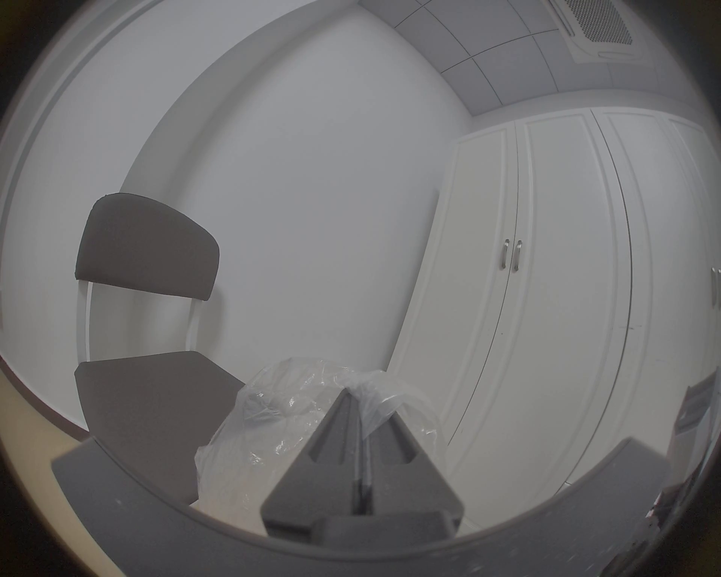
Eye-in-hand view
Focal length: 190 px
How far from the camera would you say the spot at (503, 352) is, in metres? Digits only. 0.501
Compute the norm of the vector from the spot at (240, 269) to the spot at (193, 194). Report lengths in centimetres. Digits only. 33.0
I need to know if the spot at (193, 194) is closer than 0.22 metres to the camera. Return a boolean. false
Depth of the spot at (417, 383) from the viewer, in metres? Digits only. 0.682
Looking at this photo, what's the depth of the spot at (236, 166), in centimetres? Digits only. 57.7
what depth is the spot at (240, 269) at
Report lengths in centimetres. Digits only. 65.1
